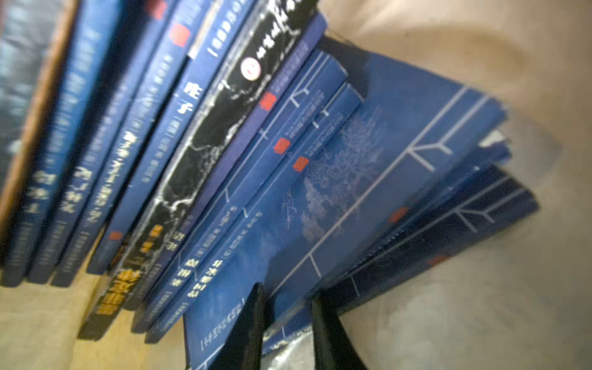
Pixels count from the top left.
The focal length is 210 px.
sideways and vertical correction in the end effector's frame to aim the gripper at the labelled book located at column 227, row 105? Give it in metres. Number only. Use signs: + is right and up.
[-0.026, 0.076]
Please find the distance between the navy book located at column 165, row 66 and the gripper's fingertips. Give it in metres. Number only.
0.103
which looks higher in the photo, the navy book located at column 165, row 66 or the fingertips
the navy book located at column 165, row 66
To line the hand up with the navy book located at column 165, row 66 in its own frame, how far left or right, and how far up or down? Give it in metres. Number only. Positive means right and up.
[-0.047, 0.089]
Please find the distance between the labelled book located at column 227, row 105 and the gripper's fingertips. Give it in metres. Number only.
0.084
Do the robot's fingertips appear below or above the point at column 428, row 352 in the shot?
above
